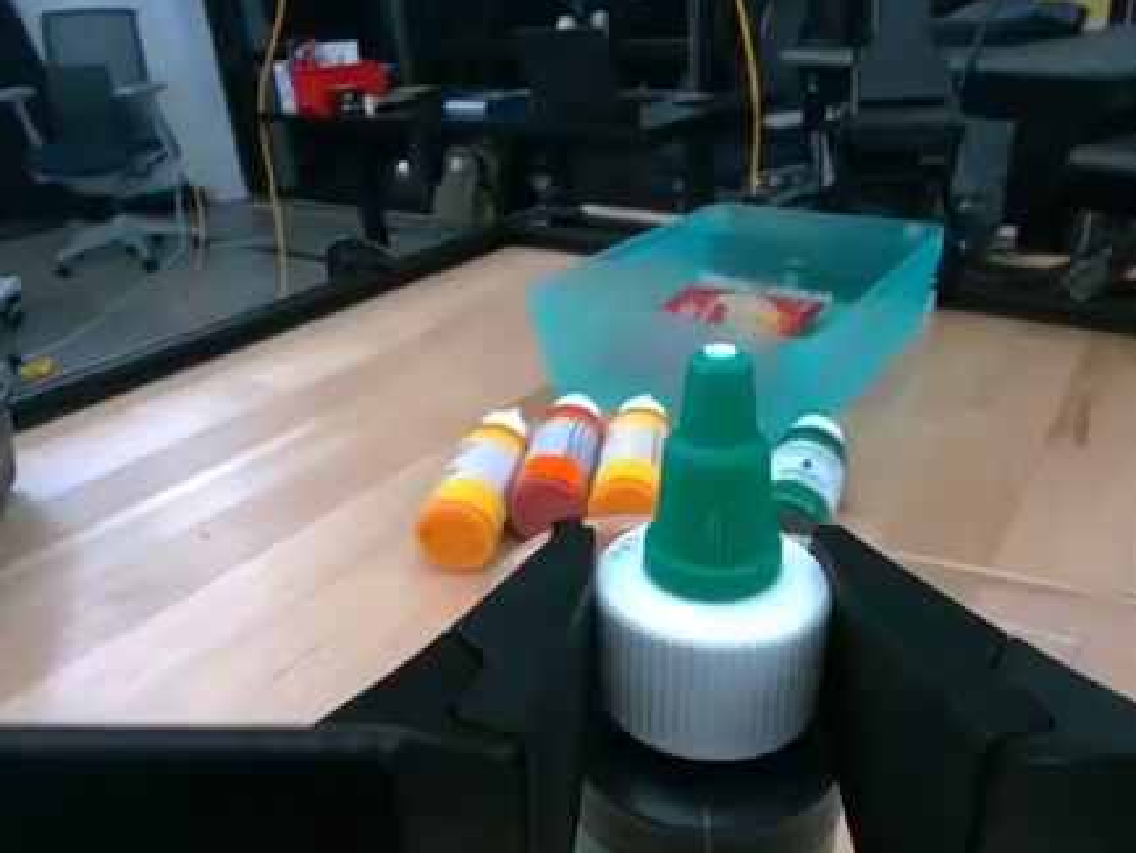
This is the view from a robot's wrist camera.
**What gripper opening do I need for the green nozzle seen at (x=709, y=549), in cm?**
1 cm

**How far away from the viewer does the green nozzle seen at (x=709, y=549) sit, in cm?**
9 cm

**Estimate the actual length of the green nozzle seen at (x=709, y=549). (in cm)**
3 cm

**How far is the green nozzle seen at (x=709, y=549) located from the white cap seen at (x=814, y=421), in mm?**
346 mm

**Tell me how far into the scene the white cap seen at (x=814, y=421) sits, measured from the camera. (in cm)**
42 cm

